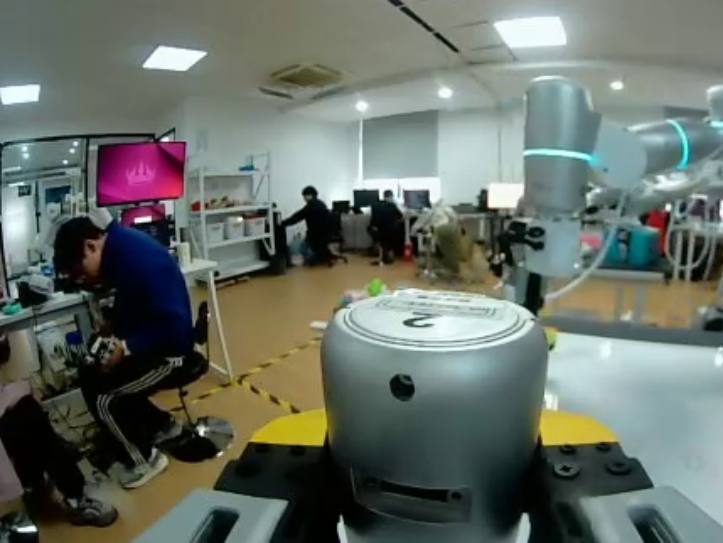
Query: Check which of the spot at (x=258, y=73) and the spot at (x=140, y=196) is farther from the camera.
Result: The spot at (x=258, y=73).
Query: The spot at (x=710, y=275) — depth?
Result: Approximately 2.97 m.
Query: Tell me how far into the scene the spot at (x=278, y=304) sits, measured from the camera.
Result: Approximately 3.64 m.
